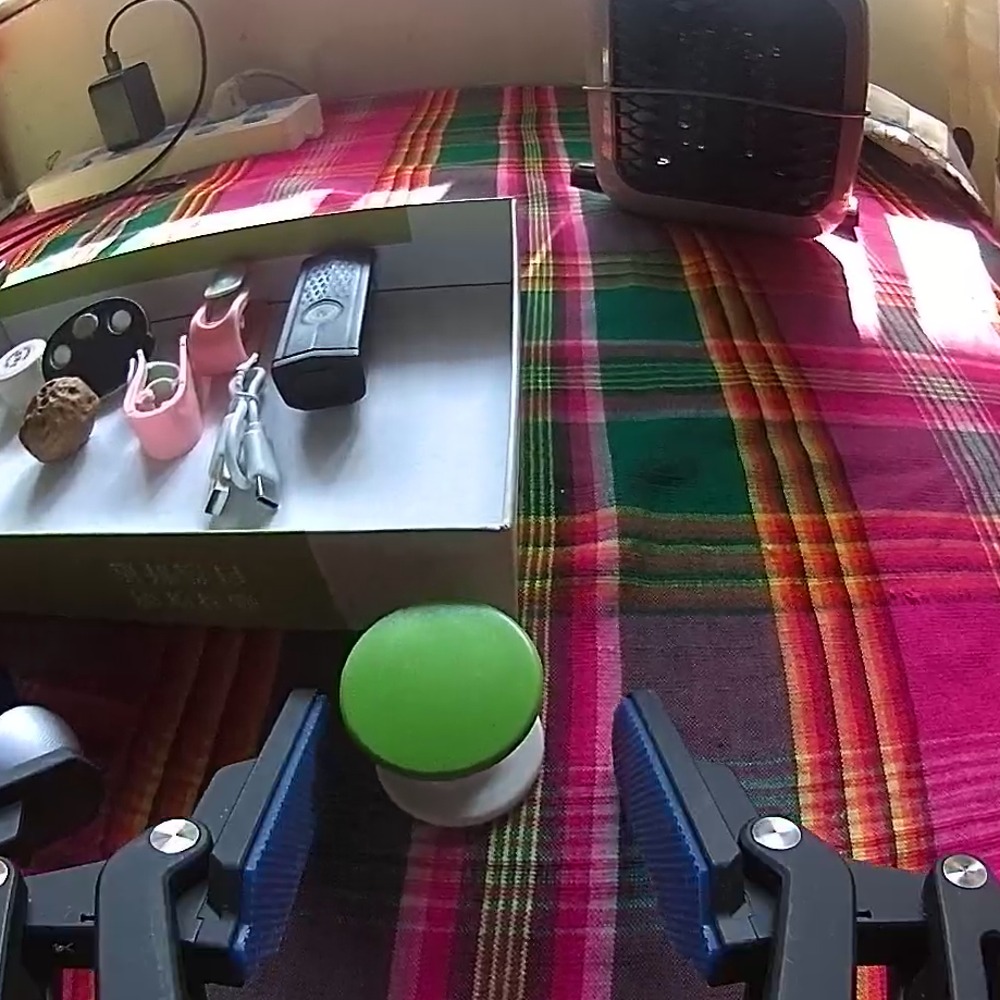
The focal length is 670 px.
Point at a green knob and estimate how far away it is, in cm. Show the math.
Location: (439, 688)
Endpoints: (340, 691), (542, 691)
Apparent size = 542 - 340 = 202 px
Physical size ≈ 3.3 cm
Depth = focal length × physical size / apparent size = 670 × 3.3 / 202 = 10.9 cm
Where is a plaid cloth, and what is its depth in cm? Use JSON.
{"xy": [838, 496], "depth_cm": 16.0}
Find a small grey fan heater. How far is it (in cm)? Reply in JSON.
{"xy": [735, 49], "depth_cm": 19.0}
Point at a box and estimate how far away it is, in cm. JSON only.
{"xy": [445, 471], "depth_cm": 17.6}
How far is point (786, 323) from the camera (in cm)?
21.2
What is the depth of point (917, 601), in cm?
13.6
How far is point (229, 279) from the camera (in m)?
0.217
